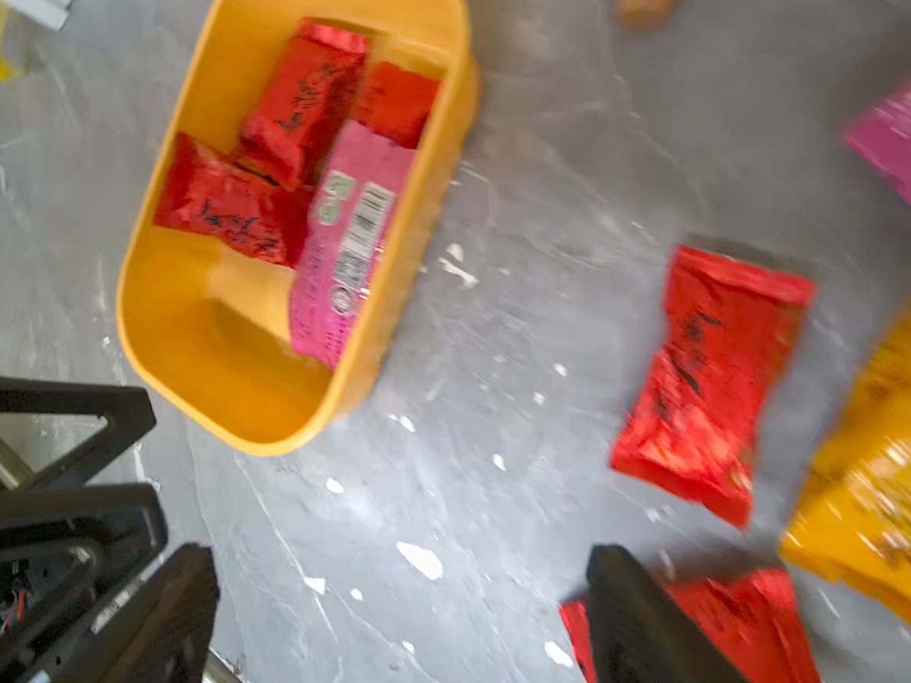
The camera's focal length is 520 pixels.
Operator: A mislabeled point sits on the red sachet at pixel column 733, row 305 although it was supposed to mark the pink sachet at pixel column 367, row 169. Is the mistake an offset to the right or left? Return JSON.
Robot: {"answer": "right"}
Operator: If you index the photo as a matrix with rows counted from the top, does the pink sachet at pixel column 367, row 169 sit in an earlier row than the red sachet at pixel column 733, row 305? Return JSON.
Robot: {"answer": "yes"}
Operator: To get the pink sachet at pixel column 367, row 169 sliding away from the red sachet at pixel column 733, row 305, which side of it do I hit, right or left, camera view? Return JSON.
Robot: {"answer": "right"}
